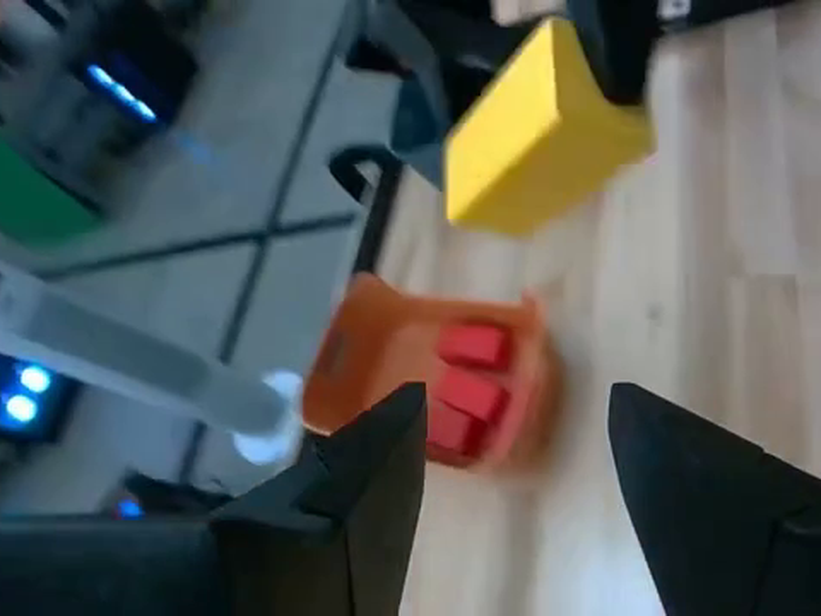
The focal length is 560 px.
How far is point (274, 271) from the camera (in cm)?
207.9
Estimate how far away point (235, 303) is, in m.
2.095
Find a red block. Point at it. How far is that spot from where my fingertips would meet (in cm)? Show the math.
Where the fingertips would meet: pixel (523, 409), depth ≈ 11.0 cm
Red block: pixel (472, 344), depth ≈ 47.4 cm
Forward = object depth - fingertip depth = 47.4 - 11.0 = 36.4 cm
Right of the fingertips ≈ -0.9 cm
Down from the fingertips ≈ 0.8 cm
Straight-line distance = sqrt(forward^2 + right^2 + down^2) = sqrt(36.4^2 + (-0.9)^2 + 0.8^2) = 36.4 cm
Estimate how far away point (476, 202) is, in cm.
16.3
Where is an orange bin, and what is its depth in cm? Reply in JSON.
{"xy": [377, 351], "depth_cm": 53.3}
